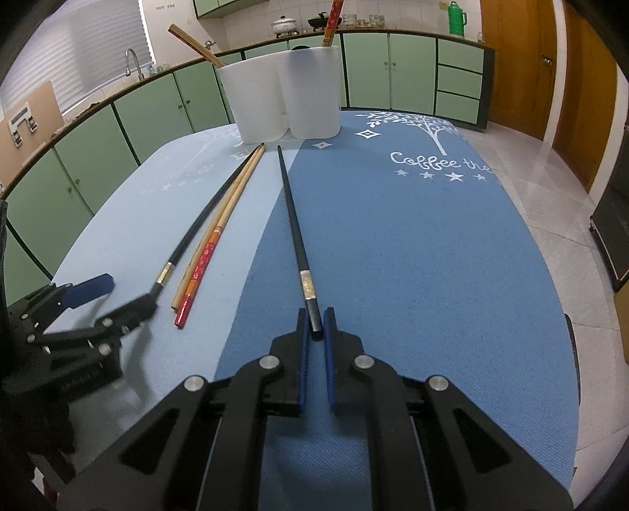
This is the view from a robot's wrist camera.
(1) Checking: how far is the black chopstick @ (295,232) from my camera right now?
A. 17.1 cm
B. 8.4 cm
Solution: A
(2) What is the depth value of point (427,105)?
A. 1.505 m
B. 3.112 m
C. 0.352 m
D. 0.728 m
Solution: A
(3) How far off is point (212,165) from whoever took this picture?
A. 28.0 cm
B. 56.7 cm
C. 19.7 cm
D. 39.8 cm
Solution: A
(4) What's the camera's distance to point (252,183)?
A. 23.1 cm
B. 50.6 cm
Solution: A
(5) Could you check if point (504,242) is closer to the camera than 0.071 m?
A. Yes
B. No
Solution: B
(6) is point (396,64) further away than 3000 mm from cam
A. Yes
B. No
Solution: B
